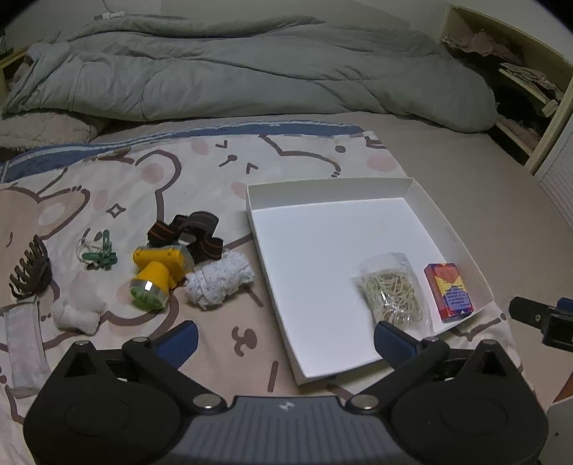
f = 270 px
Determine whether the spot at pixel column 207, row 45 is positioned at a distance of less than 20 centimetres from the camera.
no

What's the camera depth reading for the spot at pixel column 133, row 120? Answer in cm. Leave out the unit.
52.7

I'm checking: the spot at pixel column 172, row 137 further than 22 centimetres from the camera?
yes

Based on this photo, what's the distance between the spot at pixel column 133, row 120 and the spot at pixel column 140, row 112? Answer in cm. Leave out the unit.
3.4

Can you see whether the spot at pixel column 140, row 112 or the spot at pixel column 398, row 119 is farther from the camera?
spot at pixel column 398, row 119

Quick one: depth of the spot at pixel column 119, row 141? Answer in cm. Leave out the unit.
49.3

